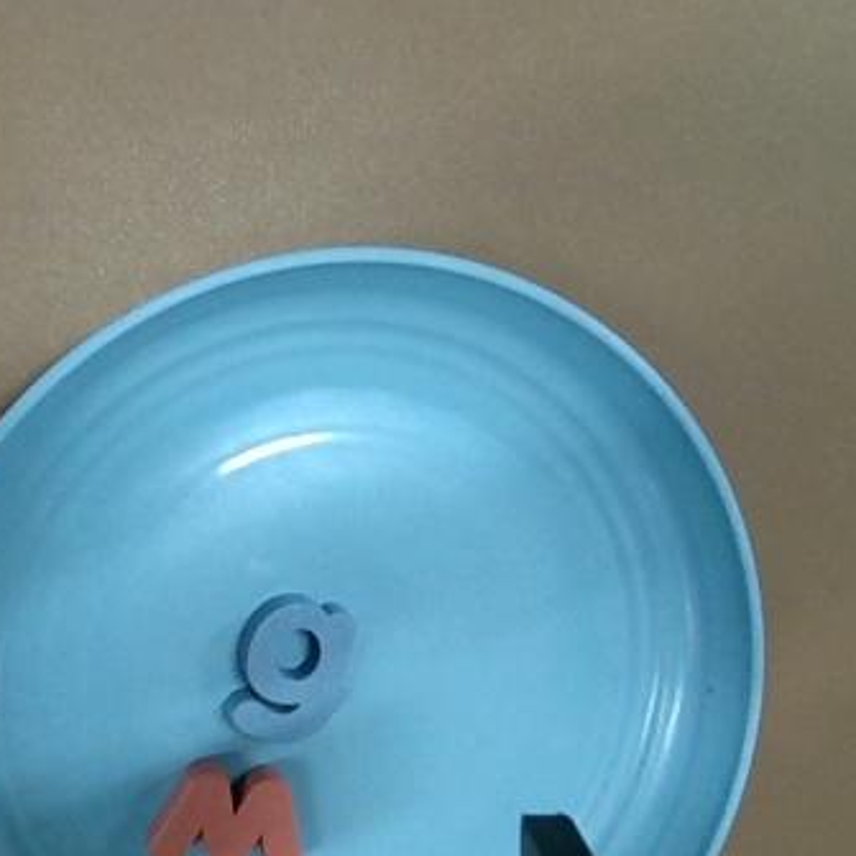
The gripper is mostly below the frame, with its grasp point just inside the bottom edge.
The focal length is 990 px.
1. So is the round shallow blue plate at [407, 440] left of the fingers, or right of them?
Right.
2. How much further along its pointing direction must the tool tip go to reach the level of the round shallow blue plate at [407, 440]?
~7.4 cm.
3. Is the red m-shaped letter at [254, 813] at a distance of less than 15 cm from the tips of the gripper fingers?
Yes.
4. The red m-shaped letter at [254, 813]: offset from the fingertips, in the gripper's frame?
0.2 cm to the right, 2.5 cm down, 5.8 cm forward.
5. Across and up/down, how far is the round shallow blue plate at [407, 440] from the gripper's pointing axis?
3.7 cm to the right, 5.9 cm up.
